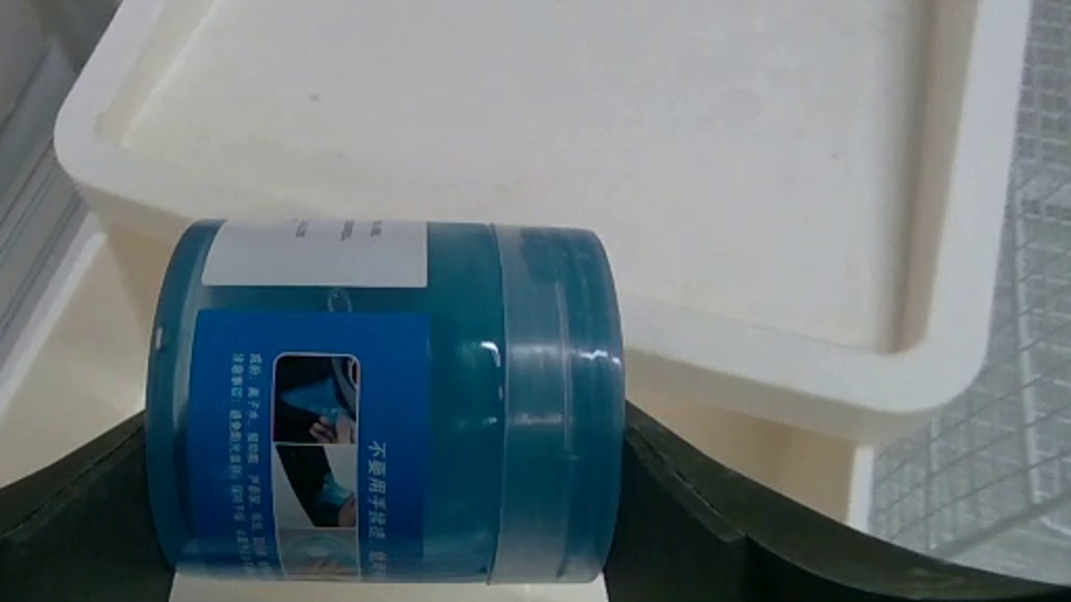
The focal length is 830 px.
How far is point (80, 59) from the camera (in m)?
0.791
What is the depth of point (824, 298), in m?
0.224
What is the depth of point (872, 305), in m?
0.223
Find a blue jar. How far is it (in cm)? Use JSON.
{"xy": [384, 403], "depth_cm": 11.6}
